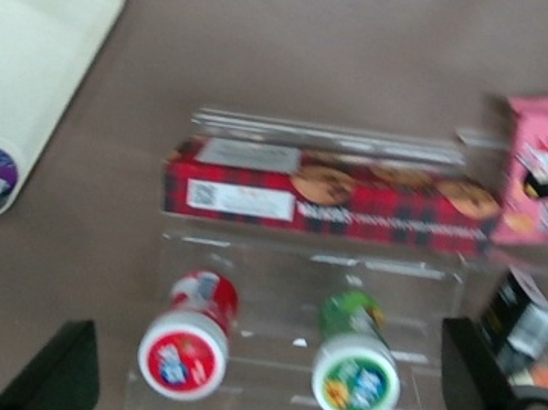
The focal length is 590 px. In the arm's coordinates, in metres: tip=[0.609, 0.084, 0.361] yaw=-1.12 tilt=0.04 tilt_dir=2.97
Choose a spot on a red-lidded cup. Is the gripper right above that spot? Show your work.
Red-lidded cup: at (183, 348)
Going straight down, the gripper lands at: (312, 115)
Gap right in the image ≈ -0.080 m
Gap up in the image ≈ -0.121 m
Image right, in the arm's axes = (cos(yaw), sin(yaw)) = (cos(-1.12), sin(-1.12)) = (0.436, -0.900)
Image up, in the arm's axes = (-sin(yaw), cos(yaw)) = (0.900, 0.436)
Move = gap right × image right + gap up × image up = -0.080 × (0.436, -0.900) + (-0.121) × (0.900, 0.436) = (-0.144, 0.019) m
Target = tip + move = (0.609, 0.084) + (-0.144, 0.019) = (0.465, 0.103) m
Length of the move = √((-0.144)² + 0.019²) = 0.145 m
Lined up (within 0.02 m)? 0.145 ≥ 0.02, so no
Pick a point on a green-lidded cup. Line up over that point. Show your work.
Green-lidded cup: at (354, 372)
Going straight down, the gripper lands at: (312, 115)
Gap right in the image ≈ 0.028 m
Gap up in the image ≈ -0.140 m
Image right, in the arm's axes = (cos(yaw), sin(yaw)) = (cos(-1.12), sin(-1.12)) = (0.436, -0.900)
Image up, in the arm's axes = (-sin(yaw), cos(yaw)) = (0.900, 0.436)
Move = gap right × image right + gap up × image up = 0.028 × (0.436, -0.900) + (-0.140) × (0.900, 0.436) = (-0.114, -0.086) m
Target = tip + move = (0.609, 0.084) + (-0.114, -0.086) = (0.495, -0.002) m
Length of the move = √((-0.114)² + (-0.086)²) = 0.143 m
Lined up already (within 0.02 m)? 0.143 ≥ 0.02, so no
